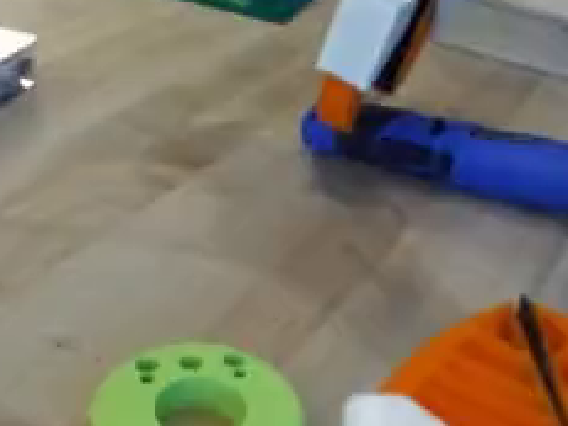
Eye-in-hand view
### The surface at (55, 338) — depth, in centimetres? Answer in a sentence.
The surface at (55, 338) sits about 42.6 centimeters away.

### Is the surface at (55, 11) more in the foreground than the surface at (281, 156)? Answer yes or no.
no

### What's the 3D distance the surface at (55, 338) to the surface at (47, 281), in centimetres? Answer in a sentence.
I'd say 4.7 centimeters.

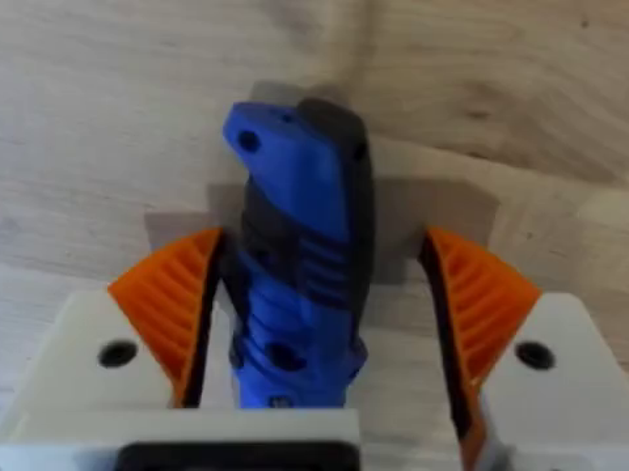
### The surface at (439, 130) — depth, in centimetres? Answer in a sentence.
The surface at (439, 130) sits about 17.4 centimeters away.

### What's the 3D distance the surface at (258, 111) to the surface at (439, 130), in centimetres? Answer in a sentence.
I'd say 6.6 centimeters.

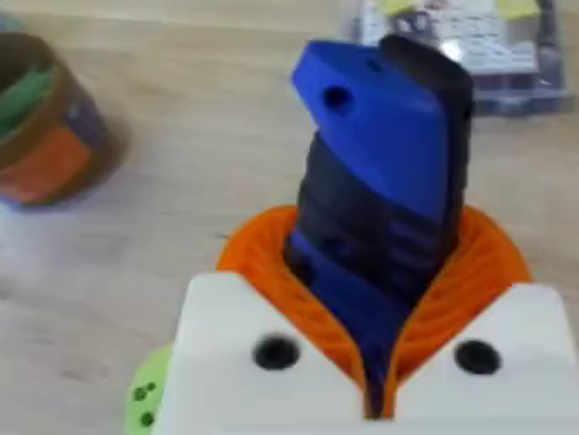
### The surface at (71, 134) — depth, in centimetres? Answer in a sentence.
The surface at (71, 134) sits about 54.8 centimeters away.

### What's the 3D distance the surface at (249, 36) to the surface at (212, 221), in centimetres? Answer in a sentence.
I'd say 22.9 centimeters.

